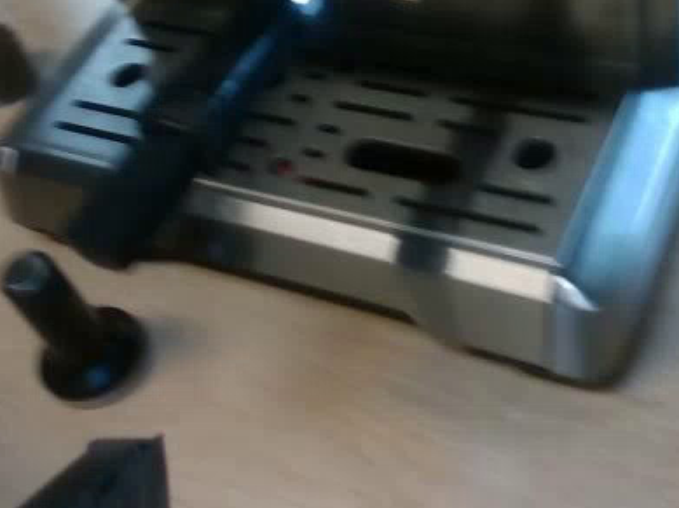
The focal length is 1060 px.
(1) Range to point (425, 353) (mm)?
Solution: That's 469mm.
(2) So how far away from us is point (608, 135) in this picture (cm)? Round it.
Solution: I'd estimate 45cm.
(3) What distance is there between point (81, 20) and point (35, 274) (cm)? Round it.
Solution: That's roughly 29cm.
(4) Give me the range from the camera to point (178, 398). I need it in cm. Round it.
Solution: 49cm from the camera.
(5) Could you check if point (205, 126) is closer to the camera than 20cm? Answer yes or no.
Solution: No
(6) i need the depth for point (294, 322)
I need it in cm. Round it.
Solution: 50cm.
